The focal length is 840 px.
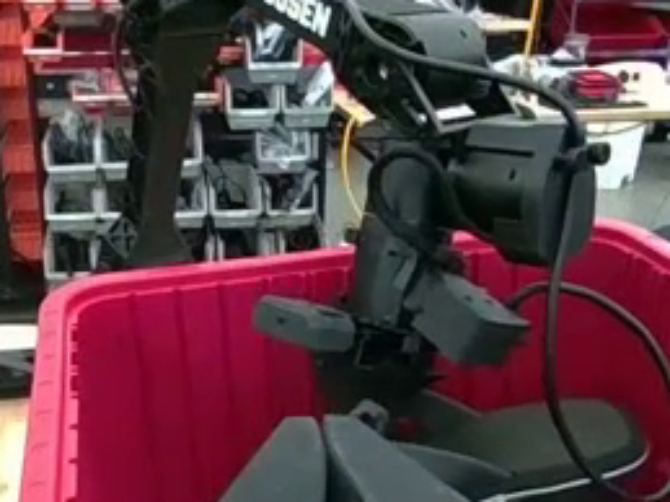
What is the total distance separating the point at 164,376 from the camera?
24.09 inches

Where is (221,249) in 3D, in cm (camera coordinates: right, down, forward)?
(-35.9, -0.2, 257.3)

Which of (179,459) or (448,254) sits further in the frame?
(179,459)

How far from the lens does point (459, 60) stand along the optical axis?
51.0 cm

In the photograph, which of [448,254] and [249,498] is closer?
[249,498]

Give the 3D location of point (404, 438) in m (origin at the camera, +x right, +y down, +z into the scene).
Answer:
(0.045, 0.126, 0.561)

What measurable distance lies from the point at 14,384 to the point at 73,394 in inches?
15.55

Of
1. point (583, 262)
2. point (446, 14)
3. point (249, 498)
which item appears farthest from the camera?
point (583, 262)

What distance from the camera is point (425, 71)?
0.502 meters

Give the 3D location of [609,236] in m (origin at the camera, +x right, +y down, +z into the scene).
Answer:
(0.202, -0.009, 0.658)

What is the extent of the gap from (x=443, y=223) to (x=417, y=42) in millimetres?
107

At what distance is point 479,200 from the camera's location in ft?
1.581

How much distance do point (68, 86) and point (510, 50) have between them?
204.6cm

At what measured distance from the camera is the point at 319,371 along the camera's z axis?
0.537 metres

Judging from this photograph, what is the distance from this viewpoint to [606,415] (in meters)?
0.586

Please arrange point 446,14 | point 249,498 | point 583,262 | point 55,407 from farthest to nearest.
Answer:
point 583,262, point 446,14, point 55,407, point 249,498

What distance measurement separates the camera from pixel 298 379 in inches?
25.57

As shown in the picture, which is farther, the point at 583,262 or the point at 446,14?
the point at 583,262

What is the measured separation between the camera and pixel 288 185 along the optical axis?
2591 millimetres

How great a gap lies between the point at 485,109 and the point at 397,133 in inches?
2.36

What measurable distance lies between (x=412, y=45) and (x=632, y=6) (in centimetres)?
484.4

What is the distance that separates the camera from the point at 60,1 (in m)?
2.367

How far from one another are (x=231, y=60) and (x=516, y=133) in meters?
2.002
